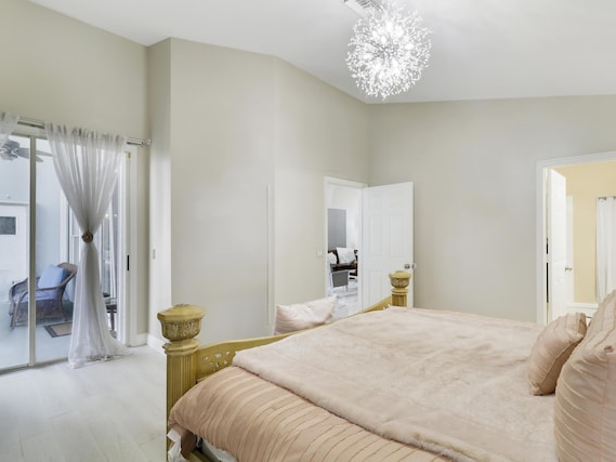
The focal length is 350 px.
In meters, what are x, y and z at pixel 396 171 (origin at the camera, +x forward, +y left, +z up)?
(4.74, -1.24, 0.83)

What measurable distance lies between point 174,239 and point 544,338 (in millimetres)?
3079

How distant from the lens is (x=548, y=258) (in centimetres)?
360

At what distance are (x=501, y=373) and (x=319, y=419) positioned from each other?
0.80 metres

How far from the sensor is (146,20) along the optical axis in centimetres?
324

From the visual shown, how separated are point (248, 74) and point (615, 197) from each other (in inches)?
221

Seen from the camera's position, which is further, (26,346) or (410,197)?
(410,197)

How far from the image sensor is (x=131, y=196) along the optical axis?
3815 mm

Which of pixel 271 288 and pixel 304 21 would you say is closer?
pixel 304 21

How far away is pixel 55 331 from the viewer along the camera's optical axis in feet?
11.5

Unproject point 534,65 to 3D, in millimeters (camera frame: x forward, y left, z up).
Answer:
(3019, -2033, 1485)

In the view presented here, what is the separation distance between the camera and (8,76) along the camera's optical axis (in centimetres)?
305

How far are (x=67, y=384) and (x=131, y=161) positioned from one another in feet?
7.21

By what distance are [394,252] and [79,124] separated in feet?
12.4

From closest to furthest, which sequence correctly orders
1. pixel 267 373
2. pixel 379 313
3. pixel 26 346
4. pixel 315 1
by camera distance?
pixel 267 373 < pixel 379 313 < pixel 315 1 < pixel 26 346

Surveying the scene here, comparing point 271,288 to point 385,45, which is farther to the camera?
point 271,288

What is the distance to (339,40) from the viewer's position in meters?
3.34

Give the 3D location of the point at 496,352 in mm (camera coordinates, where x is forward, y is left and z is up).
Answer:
(1593, -889, -571)

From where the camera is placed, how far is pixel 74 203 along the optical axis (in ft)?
11.1

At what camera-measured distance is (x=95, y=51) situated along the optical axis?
352 cm

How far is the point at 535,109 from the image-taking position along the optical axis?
3.63m

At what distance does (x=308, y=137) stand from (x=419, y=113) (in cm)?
154

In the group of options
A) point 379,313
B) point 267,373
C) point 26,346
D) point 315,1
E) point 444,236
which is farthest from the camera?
point 444,236
